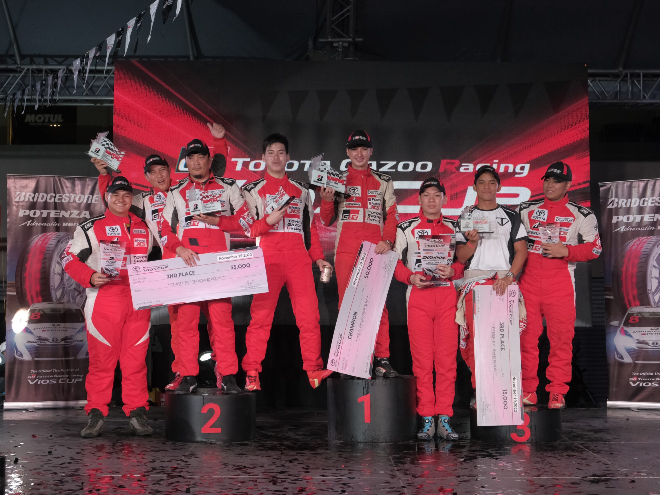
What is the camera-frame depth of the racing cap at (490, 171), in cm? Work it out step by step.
Edges: (474, 178), (500, 178)
True size parallel to the image plane ≈ 18.3 cm
Size in the image = 500 - 474 = 26 px
Focal length ≈ 930 px
Depth = focal length · true size / size in the image = 930 · 18.3 / 26 = 654.6 cm
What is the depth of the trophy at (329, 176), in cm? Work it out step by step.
Edges: (308, 167), (346, 178)
True size parallel to the image plane ≈ 26.3 cm
Size in the image = √((346 - 308)² + (178 - 167)²) = 40 px
Depth = focal length · true size / size in the image = 930 · 26.3 / 40 = 611.5 cm
